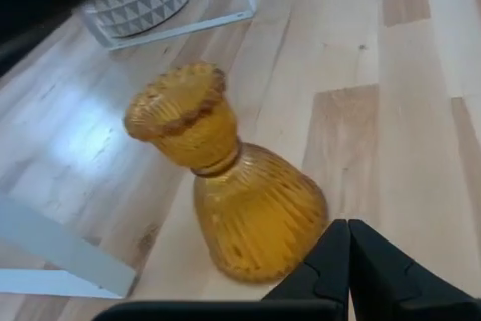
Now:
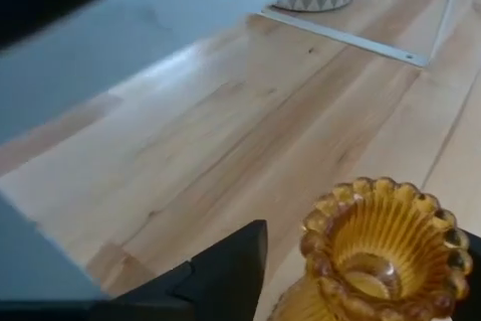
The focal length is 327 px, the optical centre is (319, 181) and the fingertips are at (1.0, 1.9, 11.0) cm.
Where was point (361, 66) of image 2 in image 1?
[205, 42]
